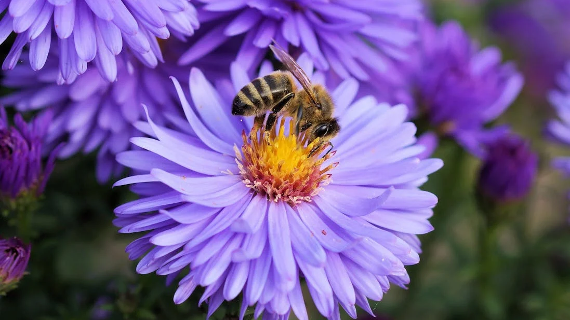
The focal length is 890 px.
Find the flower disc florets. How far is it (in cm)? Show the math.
Pixel: (283, 164)
Opposite edges: (236, 150), (328, 178)
Span in pixels = sqrt((328 - 236)^2 + (178 - 150)^2) = 96 px
Real span ≈ 1.2 cm
Distance = focal length * real span / span in pixels = 890 * 1.2 / 96 = 11.1 cm
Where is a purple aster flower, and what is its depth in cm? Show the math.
Pixel: (278, 203)
Opposite edges: (116, 184), (431, 209)
Span in pixels = sqrt((431 - 116)^2 + (209 - 184)^2) = 316 px
Real span ≈ 3.8 cm
Distance = focal length * real span / span in pixels = 890 * 3.8 / 316 = 10.7 cm
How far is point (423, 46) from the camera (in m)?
0.15
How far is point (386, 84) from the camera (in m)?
0.14
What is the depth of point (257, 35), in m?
0.12
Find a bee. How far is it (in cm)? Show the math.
Pixel: (289, 100)
Opposite edges: (247, 83), (340, 127)
Span in pixels = sqrt((340 - 247)^2 + (127 - 83)^2) = 103 px
Real span ≈ 1.3 cm
Distance = focal length * real span / span in pixels = 890 * 1.3 / 103 = 11.2 cm
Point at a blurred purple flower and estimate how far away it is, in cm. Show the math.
Pixel: (462, 85)
Opposite edges: (429, 23), (490, 140)
Span in pixels = sqrt((490 - 429)^2 + (140 - 23)^2) = 132 px
Real span ≈ 2.2 cm
Distance = focal length * real span / span in pixels = 890 * 2.2 / 132 = 14.8 cm
